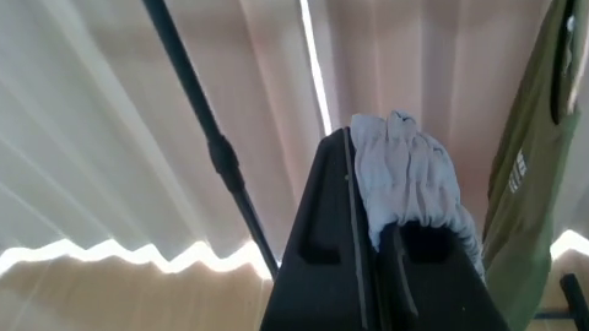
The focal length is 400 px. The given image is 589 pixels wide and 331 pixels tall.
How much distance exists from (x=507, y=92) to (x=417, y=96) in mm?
141

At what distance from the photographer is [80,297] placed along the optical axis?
1.262m

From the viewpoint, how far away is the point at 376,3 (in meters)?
0.531

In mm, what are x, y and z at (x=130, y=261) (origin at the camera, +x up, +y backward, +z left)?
(-305, -1303, 512)

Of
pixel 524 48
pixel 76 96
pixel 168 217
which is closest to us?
pixel 524 48

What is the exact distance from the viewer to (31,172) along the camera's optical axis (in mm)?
956

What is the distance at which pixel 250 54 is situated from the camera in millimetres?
623

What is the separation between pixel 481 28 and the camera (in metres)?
0.528

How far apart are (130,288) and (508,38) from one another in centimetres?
120.3

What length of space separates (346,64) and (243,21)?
0.550 ft

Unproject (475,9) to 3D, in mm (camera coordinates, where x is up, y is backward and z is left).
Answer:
(212, -508, -246)

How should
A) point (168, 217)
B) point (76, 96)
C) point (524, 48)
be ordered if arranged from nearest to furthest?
point (524, 48) → point (76, 96) → point (168, 217)

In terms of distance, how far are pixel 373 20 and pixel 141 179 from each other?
2.081 ft

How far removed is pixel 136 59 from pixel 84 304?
0.913m

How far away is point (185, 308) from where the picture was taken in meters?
1.161

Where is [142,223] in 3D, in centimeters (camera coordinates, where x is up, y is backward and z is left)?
(-15.3, -107.8, 39.2)

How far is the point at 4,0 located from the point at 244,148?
1.437 feet

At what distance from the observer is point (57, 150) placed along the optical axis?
867 mm

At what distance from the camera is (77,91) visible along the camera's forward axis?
2.419ft

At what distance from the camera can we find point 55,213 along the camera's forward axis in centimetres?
110.2

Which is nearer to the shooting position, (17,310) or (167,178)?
(167,178)

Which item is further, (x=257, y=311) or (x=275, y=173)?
(x=257, y=311)
